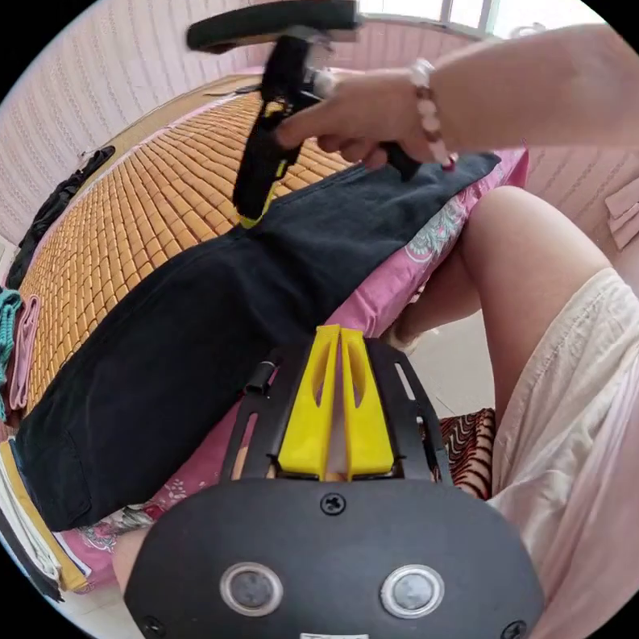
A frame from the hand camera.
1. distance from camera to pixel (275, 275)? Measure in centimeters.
24.2 centimeters.
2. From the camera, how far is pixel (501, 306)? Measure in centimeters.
It's 22.8 centimeters away.
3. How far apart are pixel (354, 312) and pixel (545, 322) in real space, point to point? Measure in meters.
I get 0.215 meters.
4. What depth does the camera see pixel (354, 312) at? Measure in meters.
I'd say 0.257 meters.
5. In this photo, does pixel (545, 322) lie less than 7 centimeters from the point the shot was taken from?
no
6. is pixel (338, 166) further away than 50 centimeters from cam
no
